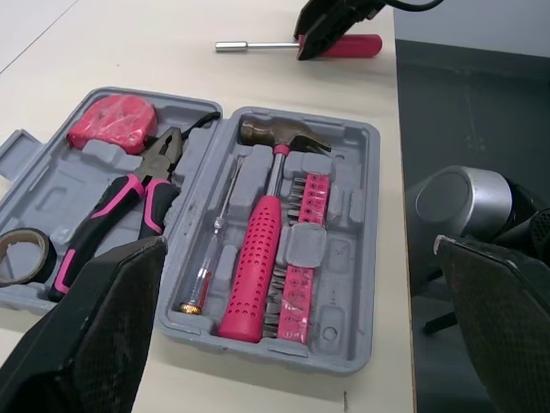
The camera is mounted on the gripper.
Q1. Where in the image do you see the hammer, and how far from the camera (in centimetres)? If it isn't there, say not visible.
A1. column 257, row 261, 23.4 cm

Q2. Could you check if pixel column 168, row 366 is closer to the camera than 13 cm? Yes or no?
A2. no

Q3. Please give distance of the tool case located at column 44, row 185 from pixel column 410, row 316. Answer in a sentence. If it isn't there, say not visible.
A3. It's about 26.4 cm.

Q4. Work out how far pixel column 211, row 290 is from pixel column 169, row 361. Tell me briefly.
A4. Just about 4.5 cm.

